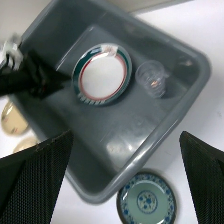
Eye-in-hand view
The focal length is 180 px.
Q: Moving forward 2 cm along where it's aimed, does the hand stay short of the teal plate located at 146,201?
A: yes
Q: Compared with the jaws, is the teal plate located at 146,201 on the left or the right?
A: right
